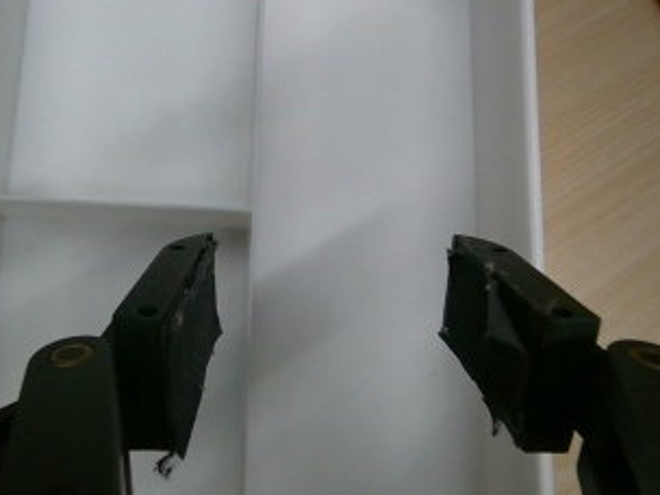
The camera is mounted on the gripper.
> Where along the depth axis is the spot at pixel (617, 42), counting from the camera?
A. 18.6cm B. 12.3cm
A. 18.6cm
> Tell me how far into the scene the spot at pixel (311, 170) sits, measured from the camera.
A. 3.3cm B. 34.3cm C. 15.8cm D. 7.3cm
C. 15.8cm
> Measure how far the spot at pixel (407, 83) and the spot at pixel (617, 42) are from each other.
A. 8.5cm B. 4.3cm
A. 8.5cm
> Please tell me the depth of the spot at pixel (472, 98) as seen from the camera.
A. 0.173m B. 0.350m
A. 0.173m
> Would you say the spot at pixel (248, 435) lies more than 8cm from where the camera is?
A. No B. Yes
B. Yes
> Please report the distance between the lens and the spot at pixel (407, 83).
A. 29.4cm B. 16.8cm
B. 16.8cm
